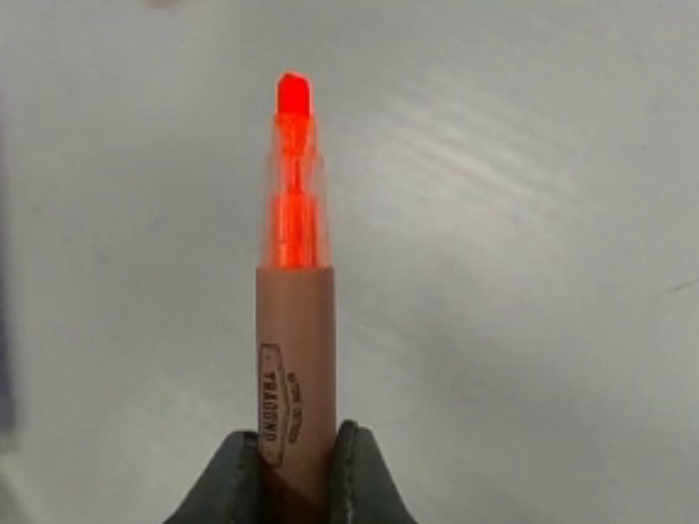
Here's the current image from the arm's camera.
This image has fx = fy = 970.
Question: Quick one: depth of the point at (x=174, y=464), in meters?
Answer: Roughly 0.222 meters

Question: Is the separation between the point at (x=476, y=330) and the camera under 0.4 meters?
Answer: Yes

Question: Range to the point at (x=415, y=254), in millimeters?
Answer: Roughly 213 millimeters

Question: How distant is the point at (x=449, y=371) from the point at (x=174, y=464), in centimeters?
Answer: Roughly 6.8 centimeters

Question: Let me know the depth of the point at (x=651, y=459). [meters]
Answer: Roughly 0.197 meters

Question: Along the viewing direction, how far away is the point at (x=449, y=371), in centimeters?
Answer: Roughly 20.9 centimeters

